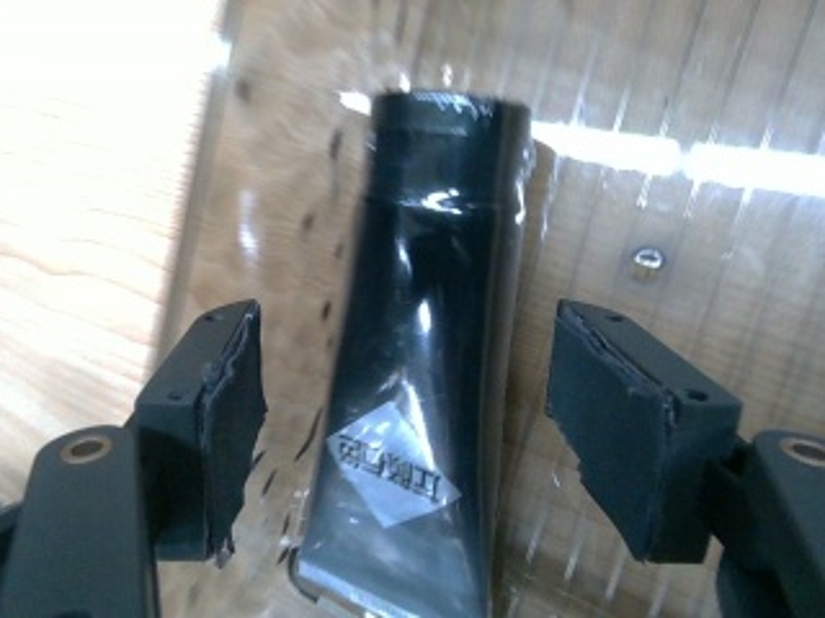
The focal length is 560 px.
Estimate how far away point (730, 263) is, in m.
0.128
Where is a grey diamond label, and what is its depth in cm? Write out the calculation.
Location: (380, 449)
Edge pixels: (359, 420), (420, 513)
Apparent size = sqrt((420 - 359)^2 + (513 - 420)^2) = 111 px
Actual size: about 2.8 cm
Distance from the camera = focal length * actual size / apparent size = 560 * 2.8 / 111 = 14.1 cm
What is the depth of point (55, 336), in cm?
23.3
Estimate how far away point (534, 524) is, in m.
0.150
